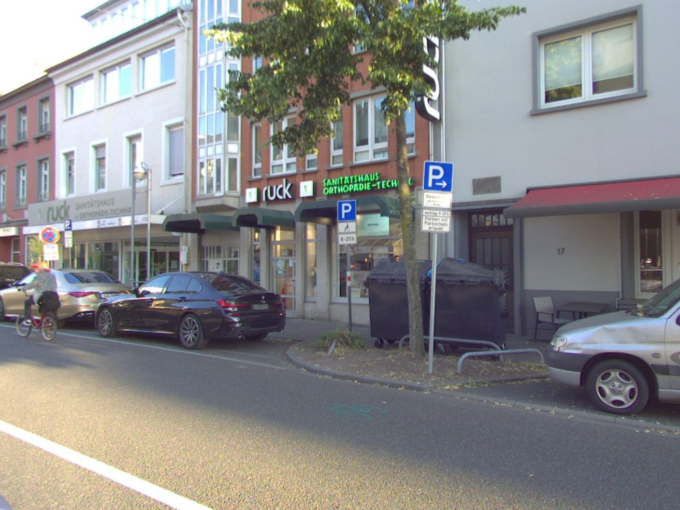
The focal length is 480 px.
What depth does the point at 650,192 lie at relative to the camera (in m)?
7.35

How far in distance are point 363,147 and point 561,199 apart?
18.7 feet

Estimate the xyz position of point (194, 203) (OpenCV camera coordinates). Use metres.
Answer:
(-4.80, -1.64, 16.14)

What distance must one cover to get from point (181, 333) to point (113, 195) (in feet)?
32.3

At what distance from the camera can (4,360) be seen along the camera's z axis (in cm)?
782

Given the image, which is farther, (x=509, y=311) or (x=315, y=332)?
(x=315, y=332)

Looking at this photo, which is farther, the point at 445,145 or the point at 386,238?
the point at 386,238

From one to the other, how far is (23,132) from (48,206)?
767cm

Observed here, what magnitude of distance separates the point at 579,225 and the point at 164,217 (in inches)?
486

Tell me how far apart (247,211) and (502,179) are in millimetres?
6511

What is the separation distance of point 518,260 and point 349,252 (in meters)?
9.63

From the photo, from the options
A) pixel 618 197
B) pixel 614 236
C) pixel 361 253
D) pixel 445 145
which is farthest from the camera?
pixel 361 253

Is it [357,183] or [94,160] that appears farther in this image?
[94,160]

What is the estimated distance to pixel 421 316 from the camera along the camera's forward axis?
752 centimetres

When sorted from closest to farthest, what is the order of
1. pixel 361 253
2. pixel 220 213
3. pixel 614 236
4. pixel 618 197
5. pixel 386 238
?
pixel 618 197 < pixel 614 236 < pixel 386 238 < pixel 220 213 < pixel 361 253

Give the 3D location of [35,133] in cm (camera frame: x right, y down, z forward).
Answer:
(-1425, -553, 2330)

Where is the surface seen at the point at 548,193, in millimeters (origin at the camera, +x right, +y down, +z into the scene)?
(4005, -1144, 9039)

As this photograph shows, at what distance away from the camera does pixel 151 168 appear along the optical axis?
1774cm

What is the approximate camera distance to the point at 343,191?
491 inches

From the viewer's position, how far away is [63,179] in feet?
71.4

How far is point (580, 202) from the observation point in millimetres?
7530

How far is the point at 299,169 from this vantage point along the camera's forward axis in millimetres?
13499

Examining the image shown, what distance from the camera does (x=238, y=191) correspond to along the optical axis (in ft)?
57.5
